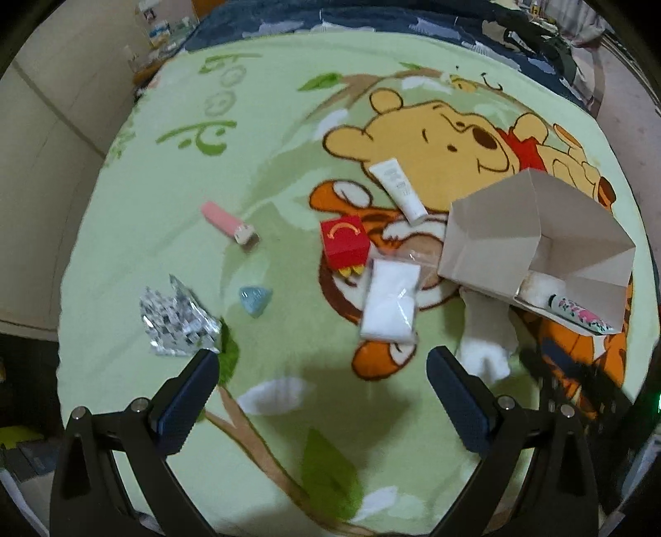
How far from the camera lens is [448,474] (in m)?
0.23

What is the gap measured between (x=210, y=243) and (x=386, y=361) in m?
0.28

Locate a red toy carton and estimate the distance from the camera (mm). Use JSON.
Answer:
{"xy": [345, 242], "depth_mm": 286}

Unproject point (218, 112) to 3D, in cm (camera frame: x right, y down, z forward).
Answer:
(-21.3, -33.2, 40.6)

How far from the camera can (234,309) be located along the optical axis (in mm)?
316

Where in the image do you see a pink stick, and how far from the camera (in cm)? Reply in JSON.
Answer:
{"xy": [229, 223], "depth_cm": 31.7}

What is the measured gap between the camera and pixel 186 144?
1.272ft

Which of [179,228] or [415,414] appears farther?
[179,228]

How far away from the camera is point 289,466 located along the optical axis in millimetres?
252

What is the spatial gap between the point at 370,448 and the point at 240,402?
174 mm

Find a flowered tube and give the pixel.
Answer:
[578, 316]

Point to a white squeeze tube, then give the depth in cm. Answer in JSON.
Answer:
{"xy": [399, 192], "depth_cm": 31.3}

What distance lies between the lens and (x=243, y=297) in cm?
29.8

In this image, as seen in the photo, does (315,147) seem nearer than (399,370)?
No

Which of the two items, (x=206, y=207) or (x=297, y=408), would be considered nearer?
(x=297, y=408)

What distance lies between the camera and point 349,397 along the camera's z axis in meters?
0.28

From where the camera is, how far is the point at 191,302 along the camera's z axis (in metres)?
0.28

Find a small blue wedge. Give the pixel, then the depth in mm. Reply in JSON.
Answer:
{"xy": [255, 300], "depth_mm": 296}

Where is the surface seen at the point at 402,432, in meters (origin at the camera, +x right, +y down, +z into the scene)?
(0.096, 0.191, 0.257)

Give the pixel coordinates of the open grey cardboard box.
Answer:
(537, 231)

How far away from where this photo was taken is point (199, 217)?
347 millimetres

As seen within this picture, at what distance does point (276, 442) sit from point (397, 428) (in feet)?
0.50

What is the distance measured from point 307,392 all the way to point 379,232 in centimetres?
22.2
